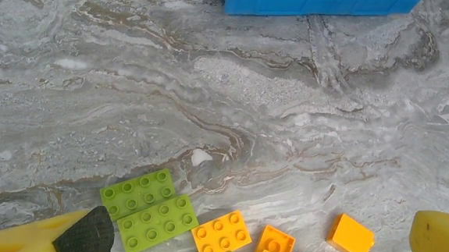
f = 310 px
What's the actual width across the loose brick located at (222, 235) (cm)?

3.0 cm.

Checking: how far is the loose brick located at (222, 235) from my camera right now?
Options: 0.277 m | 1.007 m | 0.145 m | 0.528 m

0.277 m

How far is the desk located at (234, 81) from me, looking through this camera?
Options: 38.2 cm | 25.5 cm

38.2 cm

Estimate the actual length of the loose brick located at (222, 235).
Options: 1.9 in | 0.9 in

1.9 in

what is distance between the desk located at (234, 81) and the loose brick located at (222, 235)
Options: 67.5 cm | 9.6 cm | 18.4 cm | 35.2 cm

18.4 cm

